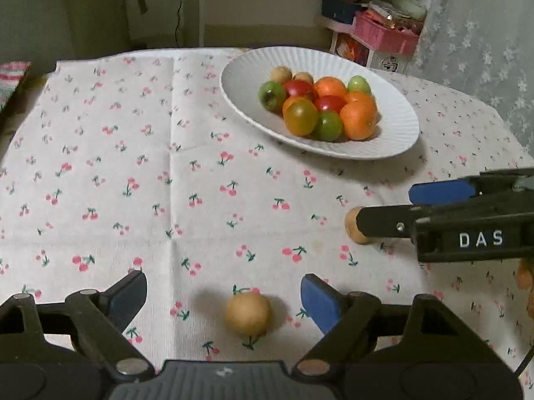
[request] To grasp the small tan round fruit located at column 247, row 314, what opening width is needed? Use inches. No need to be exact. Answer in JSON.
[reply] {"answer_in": 1}
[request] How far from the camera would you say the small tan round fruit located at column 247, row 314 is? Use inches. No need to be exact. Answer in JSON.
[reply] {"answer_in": 6}
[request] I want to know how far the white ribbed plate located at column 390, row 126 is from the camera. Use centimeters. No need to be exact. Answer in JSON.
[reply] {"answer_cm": 27}
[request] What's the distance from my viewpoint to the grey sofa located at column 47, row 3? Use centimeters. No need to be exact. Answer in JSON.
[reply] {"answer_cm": 30}
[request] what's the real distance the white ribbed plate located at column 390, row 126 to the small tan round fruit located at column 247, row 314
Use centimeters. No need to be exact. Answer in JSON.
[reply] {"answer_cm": 24}
